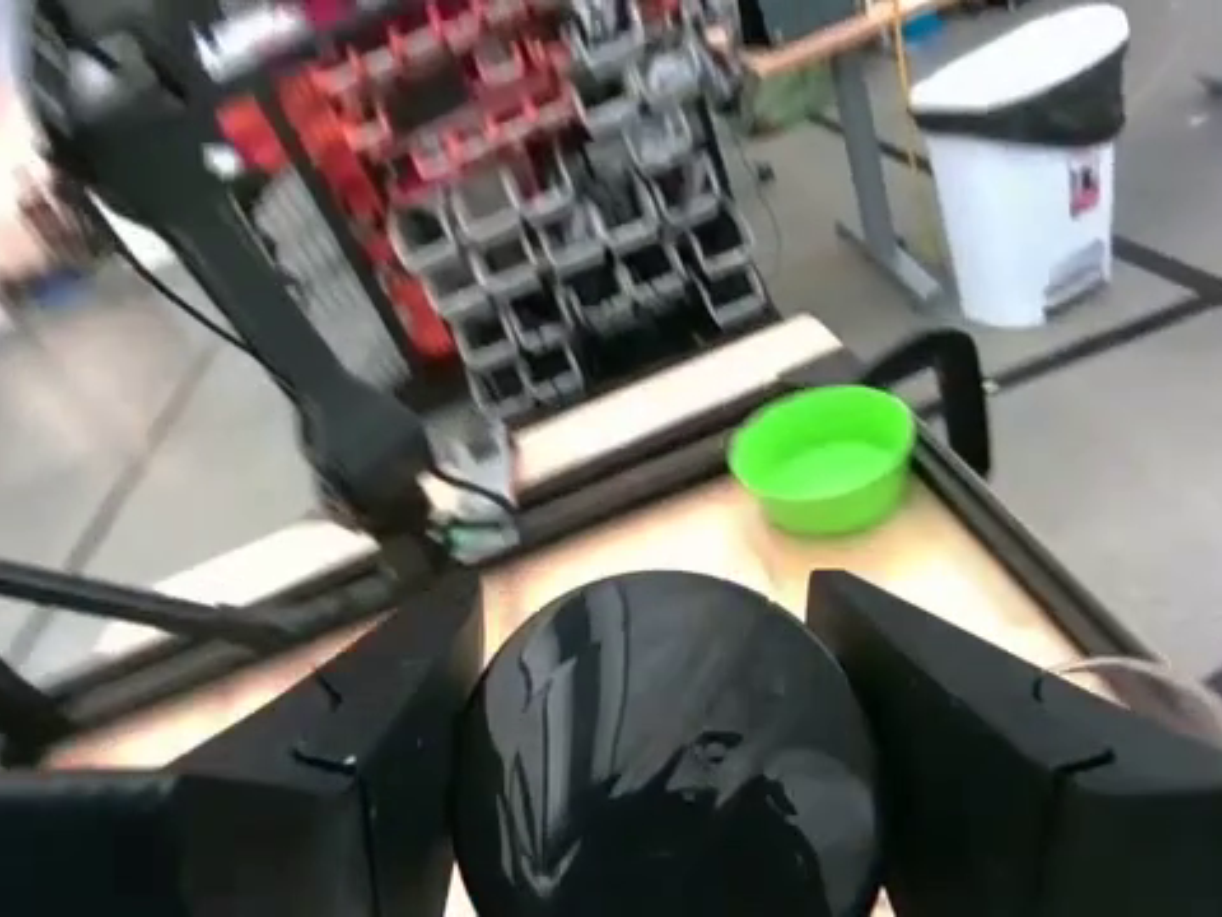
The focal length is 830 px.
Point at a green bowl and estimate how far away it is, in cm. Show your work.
Location: (823, 459)
Opposite edges: (726, 461), (910, 461)
Size in pixels = 910 - 726 = 184 px
Physical size ≈ 11.7 cm
Depth = focal length × physical size / size in pixels = 830 × 11.7 / 184 = 52.8 cm
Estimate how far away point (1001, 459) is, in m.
1.701
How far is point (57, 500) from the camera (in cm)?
360.7
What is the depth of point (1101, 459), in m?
1.599
